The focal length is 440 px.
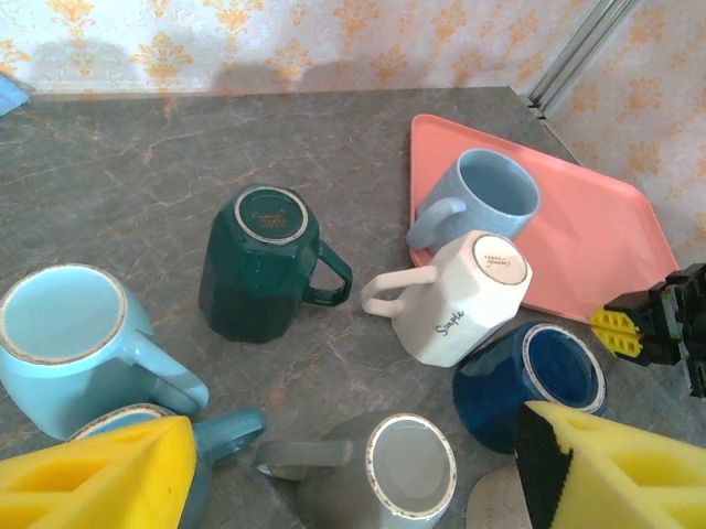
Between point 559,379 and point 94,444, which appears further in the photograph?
point 559,379

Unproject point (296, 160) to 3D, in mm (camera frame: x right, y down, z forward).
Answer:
(-56, -115, 474)

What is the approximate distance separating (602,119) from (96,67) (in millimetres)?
725

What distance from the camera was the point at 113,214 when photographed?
1.212ft

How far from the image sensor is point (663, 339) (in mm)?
372

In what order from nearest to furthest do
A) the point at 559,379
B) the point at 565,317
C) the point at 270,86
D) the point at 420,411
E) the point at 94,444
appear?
the point at 94,444, the point at 559,379, the point at 420,411, the point at 565,317, the point at 270,86

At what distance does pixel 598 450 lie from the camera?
69 mm

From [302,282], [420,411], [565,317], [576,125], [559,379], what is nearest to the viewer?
[302,282]

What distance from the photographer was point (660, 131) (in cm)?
63.9

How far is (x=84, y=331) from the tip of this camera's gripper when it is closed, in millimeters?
178

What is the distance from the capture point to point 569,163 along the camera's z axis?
0.618 m

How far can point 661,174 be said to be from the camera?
64.9 cm

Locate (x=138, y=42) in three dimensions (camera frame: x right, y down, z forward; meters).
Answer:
(-0.205, -0.218, 0.420)

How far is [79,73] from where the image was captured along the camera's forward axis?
16.51 inches

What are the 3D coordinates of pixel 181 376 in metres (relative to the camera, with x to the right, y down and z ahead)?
(-0.097, 0.065, 0.252)

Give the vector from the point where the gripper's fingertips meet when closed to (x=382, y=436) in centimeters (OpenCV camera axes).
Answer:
(1.7, 5.7, 13.7)

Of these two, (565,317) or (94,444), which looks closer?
(94,444)

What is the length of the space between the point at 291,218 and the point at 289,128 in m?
0.253

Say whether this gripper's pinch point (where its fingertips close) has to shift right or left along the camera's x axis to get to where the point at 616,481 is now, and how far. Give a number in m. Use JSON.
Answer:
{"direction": "right", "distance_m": 0.037}

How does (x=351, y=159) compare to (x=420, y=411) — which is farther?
(x=351, y=159)

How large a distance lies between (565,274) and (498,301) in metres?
0.241

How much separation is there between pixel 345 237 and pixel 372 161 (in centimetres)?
12.6

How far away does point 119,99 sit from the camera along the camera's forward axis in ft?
1.457

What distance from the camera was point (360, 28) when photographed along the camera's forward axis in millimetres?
513

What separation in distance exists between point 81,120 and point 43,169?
2.75 inches

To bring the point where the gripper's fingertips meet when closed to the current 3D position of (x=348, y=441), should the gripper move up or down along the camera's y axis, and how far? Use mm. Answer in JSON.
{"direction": "down", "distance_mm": 62}

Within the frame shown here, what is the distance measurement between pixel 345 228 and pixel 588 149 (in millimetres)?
533
